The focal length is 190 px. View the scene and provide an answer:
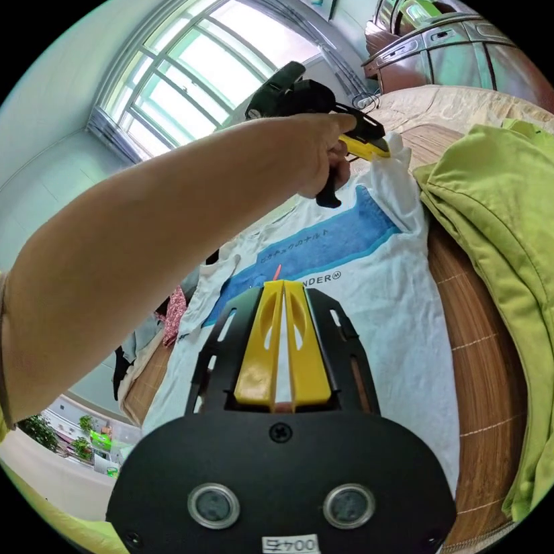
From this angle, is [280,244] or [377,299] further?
[280,244]

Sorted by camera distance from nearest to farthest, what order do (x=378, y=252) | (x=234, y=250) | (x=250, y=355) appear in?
(x=250, y=355) < (x=378, y=252) < (x=234, y=250)

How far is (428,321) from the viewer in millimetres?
135

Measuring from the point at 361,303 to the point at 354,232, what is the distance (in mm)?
134

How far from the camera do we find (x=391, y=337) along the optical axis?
152 millimetres

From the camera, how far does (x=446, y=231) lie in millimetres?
172

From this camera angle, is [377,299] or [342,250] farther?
[342,250]

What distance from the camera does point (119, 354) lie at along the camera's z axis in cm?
70.6

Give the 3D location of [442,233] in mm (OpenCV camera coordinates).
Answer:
(205, -58, 175)

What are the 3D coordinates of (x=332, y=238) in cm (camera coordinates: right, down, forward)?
(9.5, -6.8, 31.1)

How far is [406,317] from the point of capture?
15.3 cm

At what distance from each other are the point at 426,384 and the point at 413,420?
31mm

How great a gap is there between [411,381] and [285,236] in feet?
1.215

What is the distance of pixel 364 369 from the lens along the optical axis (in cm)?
6.4

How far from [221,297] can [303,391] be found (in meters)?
0.426

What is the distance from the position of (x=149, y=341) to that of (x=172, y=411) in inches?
19.10

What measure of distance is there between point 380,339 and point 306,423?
0.148 m

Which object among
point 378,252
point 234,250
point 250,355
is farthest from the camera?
point 234,250

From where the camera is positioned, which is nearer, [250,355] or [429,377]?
[250,355]

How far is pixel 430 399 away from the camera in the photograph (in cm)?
9.6

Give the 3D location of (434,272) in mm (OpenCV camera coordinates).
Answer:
(170, -8, 160)

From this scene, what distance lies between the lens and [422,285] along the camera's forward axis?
158mm

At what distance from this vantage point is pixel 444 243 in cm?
16.7
